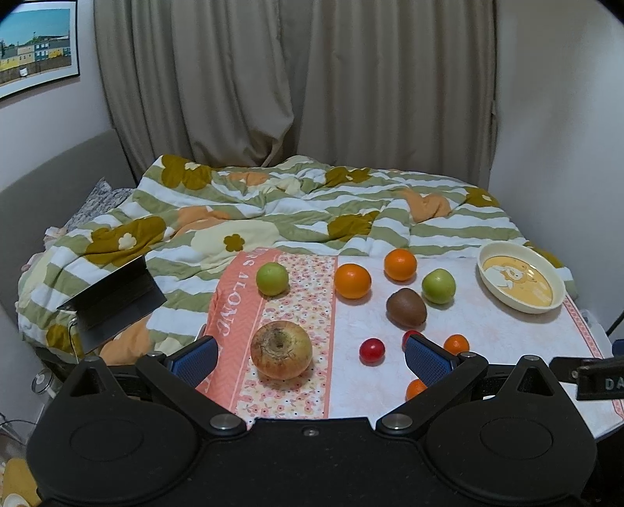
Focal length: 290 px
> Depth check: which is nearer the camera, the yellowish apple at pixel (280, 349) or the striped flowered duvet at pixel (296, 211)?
The yellowish apple.
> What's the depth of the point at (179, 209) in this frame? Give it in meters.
About 1.011 meters.
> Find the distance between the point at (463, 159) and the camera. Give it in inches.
It's 56.7 inches away.
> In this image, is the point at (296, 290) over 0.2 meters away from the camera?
Yes.
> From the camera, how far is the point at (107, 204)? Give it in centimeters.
About 108.6 centimeters.
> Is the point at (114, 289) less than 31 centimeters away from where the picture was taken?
No.
